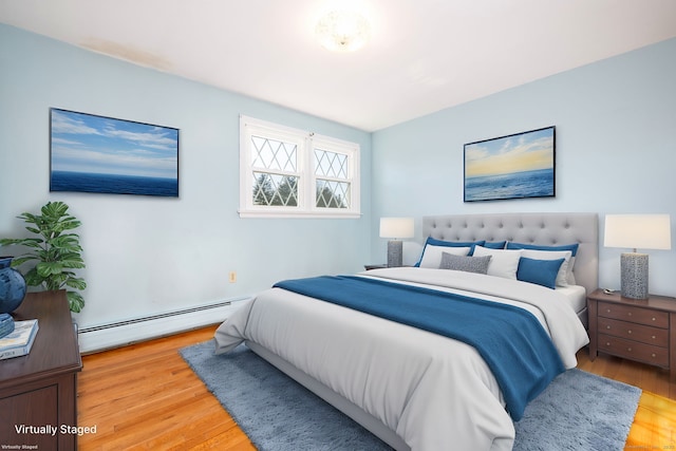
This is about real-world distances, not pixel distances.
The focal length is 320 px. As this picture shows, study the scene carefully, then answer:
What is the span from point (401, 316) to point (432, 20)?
6.49 feet

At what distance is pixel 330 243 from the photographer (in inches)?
168

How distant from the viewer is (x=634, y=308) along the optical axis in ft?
7.32

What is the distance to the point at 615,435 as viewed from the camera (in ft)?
4.99

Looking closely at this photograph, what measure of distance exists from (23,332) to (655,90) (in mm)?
4207

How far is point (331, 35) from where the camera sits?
212cm

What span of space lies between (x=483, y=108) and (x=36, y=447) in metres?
4.08

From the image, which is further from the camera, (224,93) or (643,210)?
(224,93)

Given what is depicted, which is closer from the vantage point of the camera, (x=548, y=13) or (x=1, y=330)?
(x=1, y=330)

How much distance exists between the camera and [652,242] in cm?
218

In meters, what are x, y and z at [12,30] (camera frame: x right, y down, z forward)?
(-2.35, -1.41, 2.27)

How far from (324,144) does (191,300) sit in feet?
8.15

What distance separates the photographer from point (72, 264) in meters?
2.21

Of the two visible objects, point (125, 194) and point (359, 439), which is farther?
point (125, 194)

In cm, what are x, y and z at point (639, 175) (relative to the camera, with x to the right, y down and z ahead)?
(242, -40, 253)

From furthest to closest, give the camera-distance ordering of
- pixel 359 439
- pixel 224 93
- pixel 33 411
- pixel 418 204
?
1. pixel 418 204
2. pixel 224 93
3. pixel 359 439
4. pixel 33 411

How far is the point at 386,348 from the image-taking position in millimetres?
1421

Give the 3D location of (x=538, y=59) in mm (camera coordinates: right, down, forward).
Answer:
(1700, -1409, 2678)

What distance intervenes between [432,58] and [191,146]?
7.76ft

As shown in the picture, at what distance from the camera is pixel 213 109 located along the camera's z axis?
3242 millimetres

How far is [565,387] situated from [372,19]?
2.70 m

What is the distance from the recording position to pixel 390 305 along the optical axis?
70.8 inches

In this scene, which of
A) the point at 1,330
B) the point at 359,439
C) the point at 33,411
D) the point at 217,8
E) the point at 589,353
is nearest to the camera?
the point at 33,411
